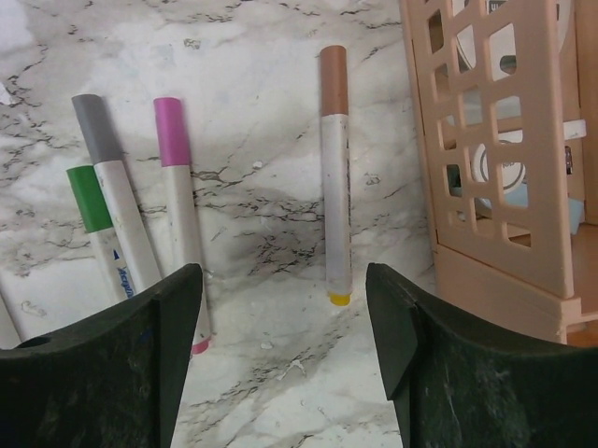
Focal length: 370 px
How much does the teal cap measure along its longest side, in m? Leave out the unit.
0.030

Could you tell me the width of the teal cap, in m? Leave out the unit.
0.012

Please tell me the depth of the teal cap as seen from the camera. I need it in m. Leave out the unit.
0.166

